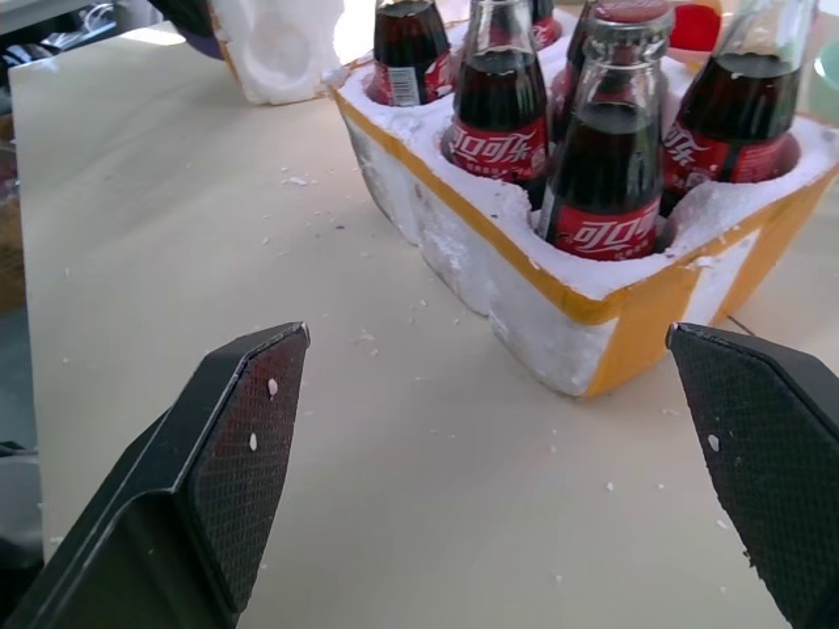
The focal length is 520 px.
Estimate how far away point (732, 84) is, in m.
0.22
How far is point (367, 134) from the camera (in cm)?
31.9
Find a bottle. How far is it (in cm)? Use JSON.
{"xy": [729, 127], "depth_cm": 22.4}
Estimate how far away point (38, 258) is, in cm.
43.0
